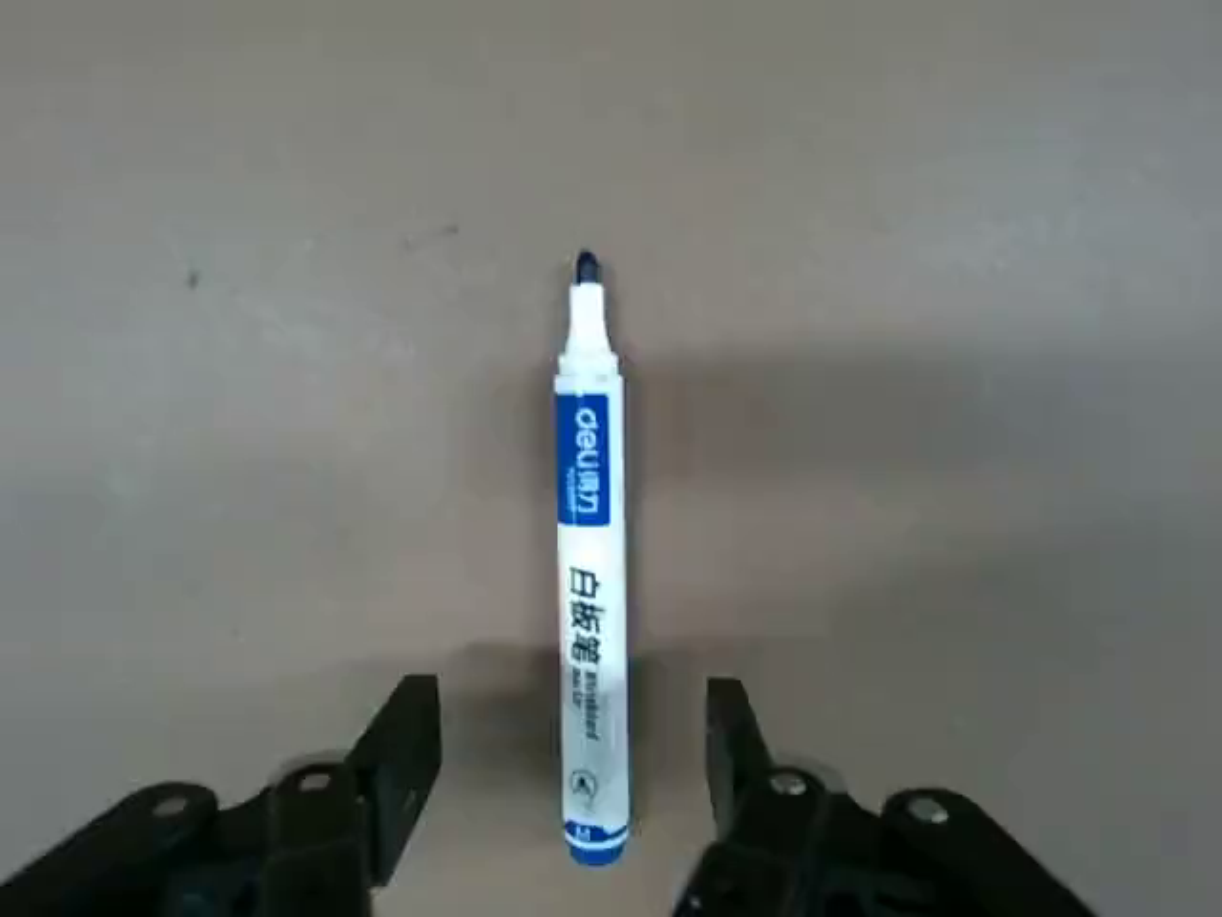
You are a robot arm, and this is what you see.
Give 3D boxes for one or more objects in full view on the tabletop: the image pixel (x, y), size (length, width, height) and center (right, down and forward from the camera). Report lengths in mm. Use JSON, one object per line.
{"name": "white blue marker pen", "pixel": [589, 386], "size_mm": [133, 15, 16], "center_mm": [-4, 24, 163]}

